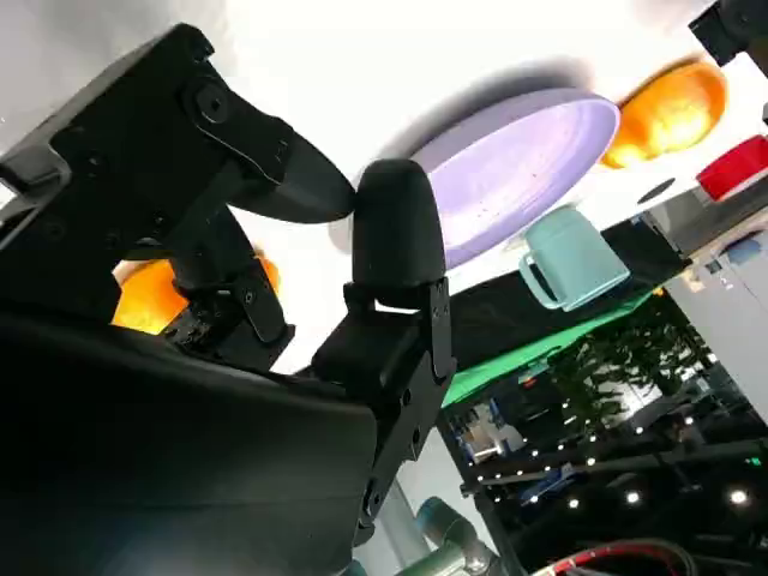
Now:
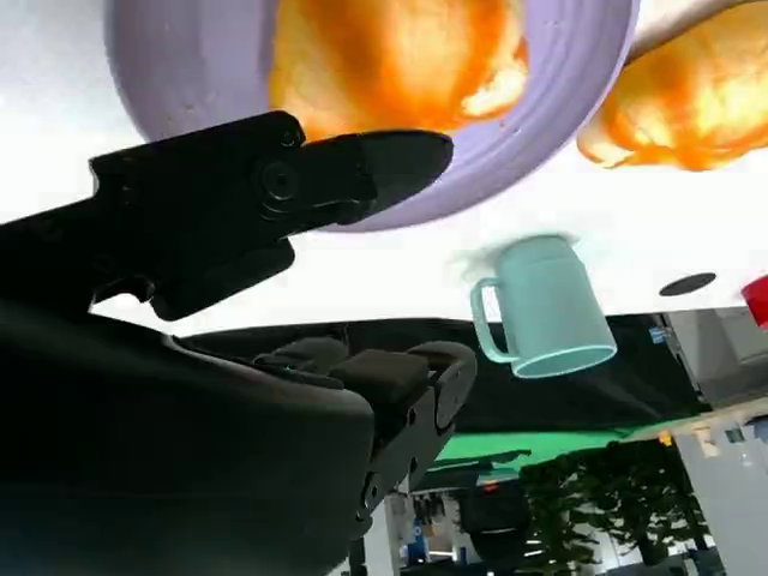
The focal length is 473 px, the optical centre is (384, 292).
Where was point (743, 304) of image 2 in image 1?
[697, 184]
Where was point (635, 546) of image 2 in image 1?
[653, 385]
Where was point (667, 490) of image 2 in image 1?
[668, 328]
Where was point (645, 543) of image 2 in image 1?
[660, 379]
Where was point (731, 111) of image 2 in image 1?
[673, 138]
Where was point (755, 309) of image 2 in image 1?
[707, 186]
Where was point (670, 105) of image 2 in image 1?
[637, 144]
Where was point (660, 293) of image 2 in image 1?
[639, 202]
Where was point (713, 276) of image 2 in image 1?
[673, 179]
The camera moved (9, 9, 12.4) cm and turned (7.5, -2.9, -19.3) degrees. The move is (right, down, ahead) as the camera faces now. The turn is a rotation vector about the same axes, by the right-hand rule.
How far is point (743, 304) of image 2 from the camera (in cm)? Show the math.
Same point in image 1: (697, 184)
Lens distortion: small
Without the rotation = (697, 184) rotated by (-7.5, 2.9, 19.3) degrees = (739, 360)
Parallax in y = 360 - 304 = 56 px
Pixels from centre = 360 - 292 = 68 px
Depth = (focal length * move down - pixels from centre * move ahead) / parallax = (473 * 9 - 68 * 12.4) / 56 = (4257 - 843.2) / 56 = 3413.8 / 56 = 61.0 cm
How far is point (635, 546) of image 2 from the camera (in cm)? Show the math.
Same point in image 1: (653, 385)
Lens distortion: small
Without the rotation = (653, 385) rotated by (-7.5, 2.9, 19.3) degrees = (639, 550)
Parallax in x = 639 - 635 = 4 px, too small to triangulate
Depth ~ 368.7 cm
